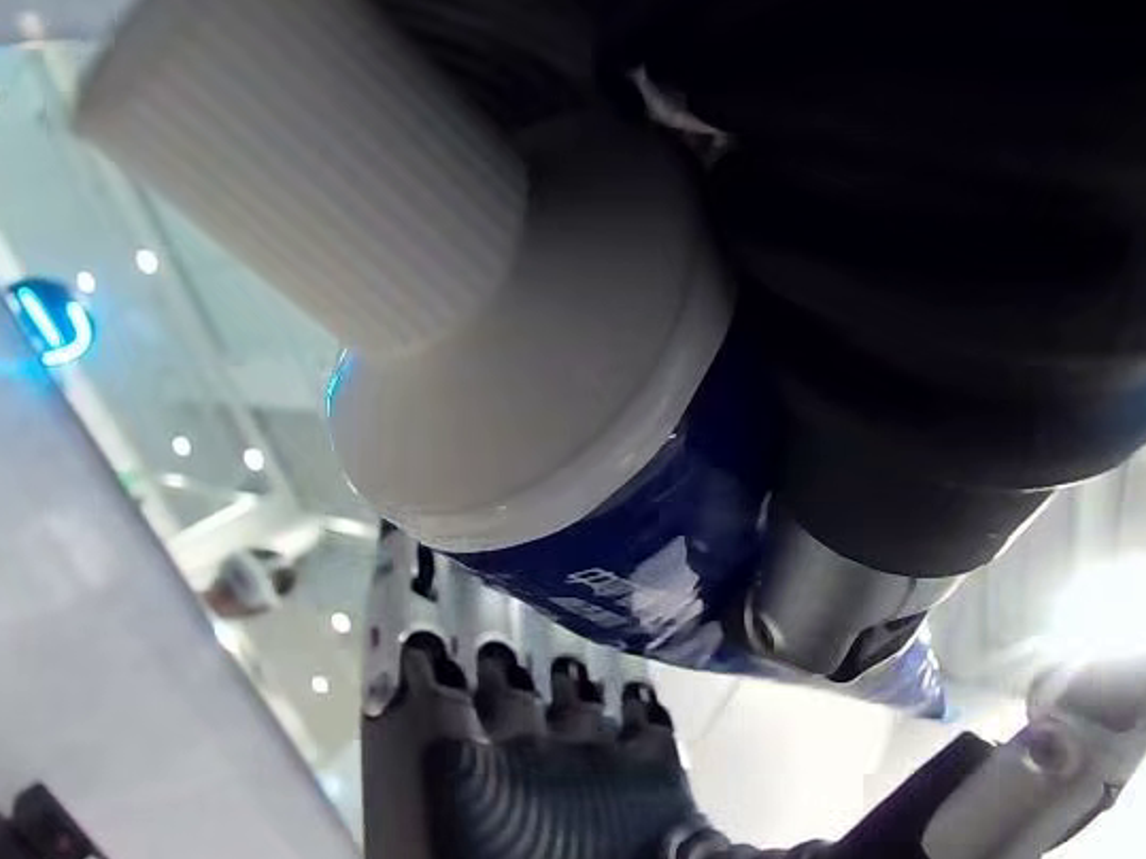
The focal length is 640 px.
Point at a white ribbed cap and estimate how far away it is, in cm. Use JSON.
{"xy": [254, 90], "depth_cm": 4.7}
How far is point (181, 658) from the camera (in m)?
0.392
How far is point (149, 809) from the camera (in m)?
0.384
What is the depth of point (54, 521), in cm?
34.1
